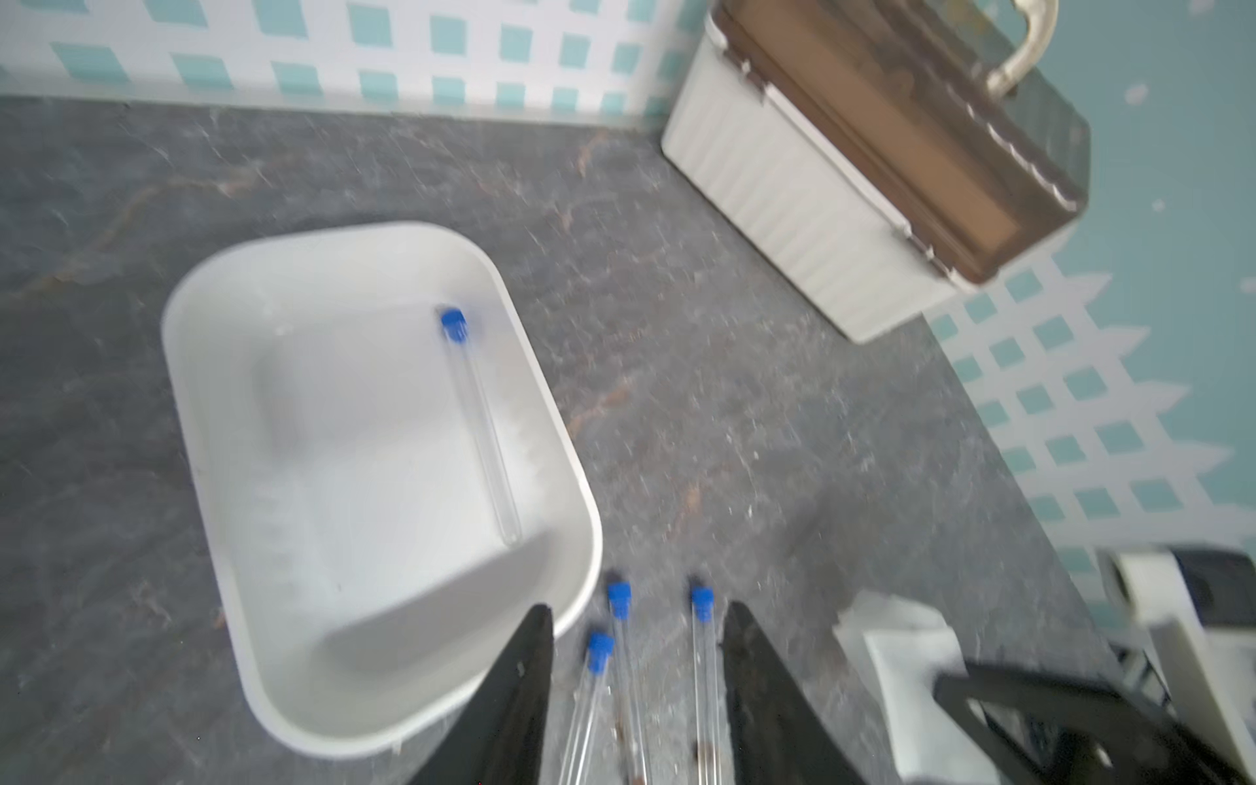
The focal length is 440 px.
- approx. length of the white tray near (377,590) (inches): 10
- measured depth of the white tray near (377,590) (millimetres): 252
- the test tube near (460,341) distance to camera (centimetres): 32
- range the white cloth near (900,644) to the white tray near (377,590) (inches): 12
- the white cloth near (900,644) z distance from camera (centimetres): 26
